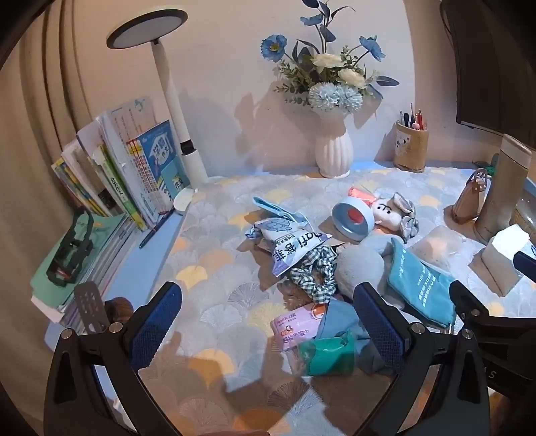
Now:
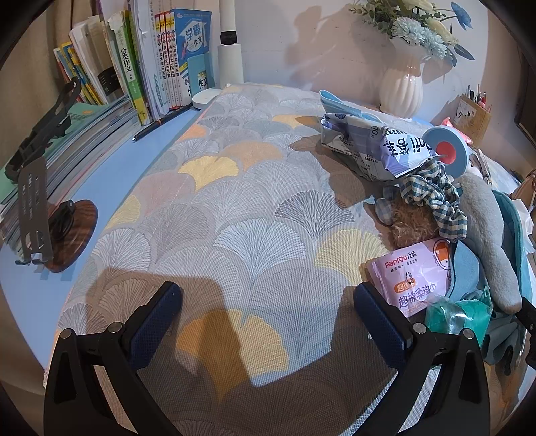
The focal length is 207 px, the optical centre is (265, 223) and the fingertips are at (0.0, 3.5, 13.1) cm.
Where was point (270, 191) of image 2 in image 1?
[225, 286]
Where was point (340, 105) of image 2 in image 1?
[267, 207]
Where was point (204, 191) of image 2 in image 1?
[192, 291]
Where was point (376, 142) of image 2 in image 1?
[273, 251]
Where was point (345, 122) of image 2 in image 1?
[261, 234]
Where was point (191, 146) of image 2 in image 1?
[179, 258]
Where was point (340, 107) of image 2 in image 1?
[267, 209]
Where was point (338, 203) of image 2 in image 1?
[261, 288]
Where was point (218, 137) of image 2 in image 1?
[194, 248]
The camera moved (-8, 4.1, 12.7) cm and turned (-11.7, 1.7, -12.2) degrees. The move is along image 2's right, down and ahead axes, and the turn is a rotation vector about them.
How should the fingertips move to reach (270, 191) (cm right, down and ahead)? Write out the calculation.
In image 1: (225, 286)
Lens distortion: too large to triangulate
Estimated depth: about 15.7 cm
Right of the camera = (x - centre x) * depth / focal length = (270 - 265) * 15.7 / 207 = 0.4 cm
Down from the camera = (y - centre y) * depth / focal length = (191 - 223) * 15.7 / 207 = -2.4 cm
From the fingertips = (right, down, depth) - fingertips = (0.4, -2.4, 15.7) - (0.0, 3.5, 13.1) = (0.4, -5.9, 2.6) cm
Between the fingers? no
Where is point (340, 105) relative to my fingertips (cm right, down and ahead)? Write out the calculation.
In image 1: (267, 207)
Lens distortion: too large to triangulate
Estimated depth: about 19.5 cm
Right of the camera: about 8.4 cm
Down from the camera: about -13.4 cm
From the fingertips = (right, down, depth) - fingertips = (8.4, -13.4, 19.5) - (0.0, 3.5, 13.1) = (8.4, -16.9, 6.4) cm
Between the fingers? no
